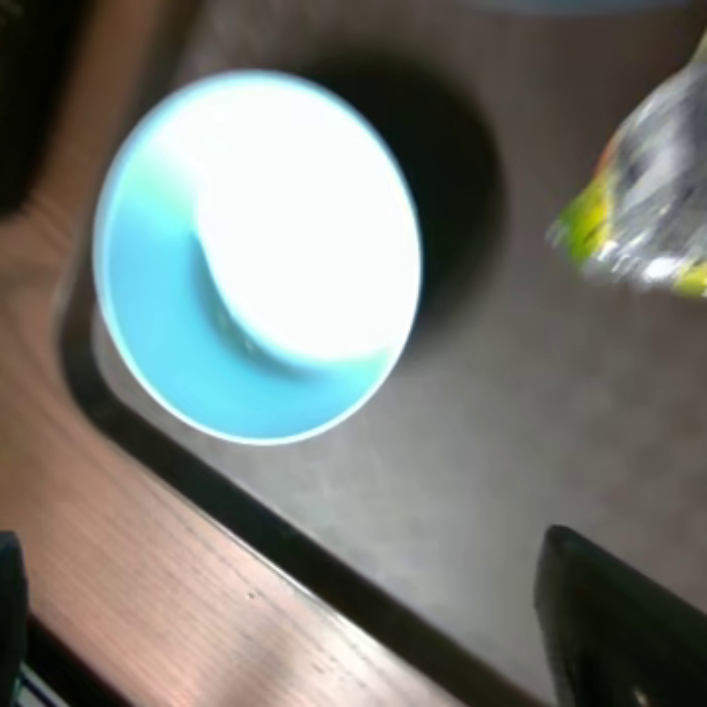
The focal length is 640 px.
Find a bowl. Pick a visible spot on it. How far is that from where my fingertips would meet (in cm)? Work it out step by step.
Where the fingertips would meet: at (285, 585), depth ≈ 9.5 cm
Bowl: at (256, 244), depth ≈ 25.2 cm
Forward = object depth - fingertip depth = 25.2 - 9.5 = 15.7 cm
Right of the fingertips ≈ -1.2 cm
Down from the fingertips ≈ -7.7 cm
Straight-line distance = √(forward² + right² + down²) = √(15.7² + (-1.2)² + (-7.7)²) = 17.5 cm
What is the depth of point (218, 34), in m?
0.252
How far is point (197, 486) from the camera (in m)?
0.290
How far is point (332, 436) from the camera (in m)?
0.259
